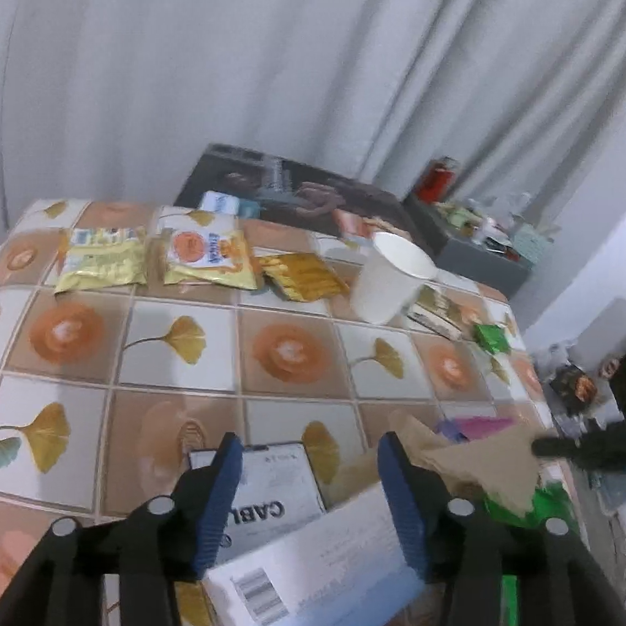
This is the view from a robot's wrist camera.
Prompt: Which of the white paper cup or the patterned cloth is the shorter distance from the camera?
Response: The patterned cloth.

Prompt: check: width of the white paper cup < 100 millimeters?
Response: Yes.

